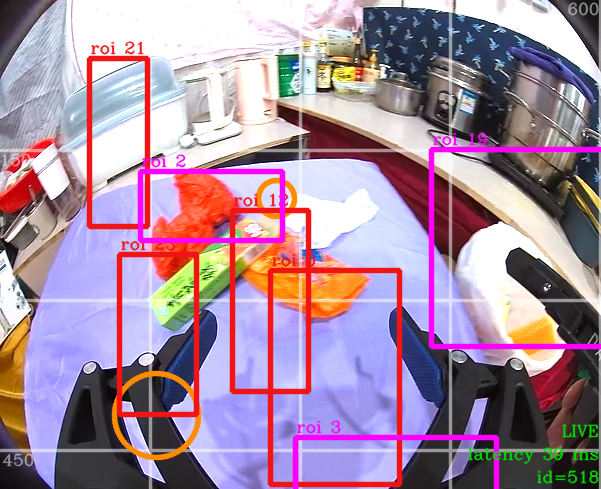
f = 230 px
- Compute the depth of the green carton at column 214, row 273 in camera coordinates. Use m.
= 0.216
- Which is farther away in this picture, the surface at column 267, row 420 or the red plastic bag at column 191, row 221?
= red plastic bag at column 191, row 221
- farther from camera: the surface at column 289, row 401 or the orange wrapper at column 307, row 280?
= orange wrapper at column 307, row 280
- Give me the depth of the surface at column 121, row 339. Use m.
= 0.189
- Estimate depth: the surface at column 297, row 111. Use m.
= 0.726
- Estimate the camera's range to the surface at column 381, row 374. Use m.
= 0.189
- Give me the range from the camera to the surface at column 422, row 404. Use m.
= 0.163
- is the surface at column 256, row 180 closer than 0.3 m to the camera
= no
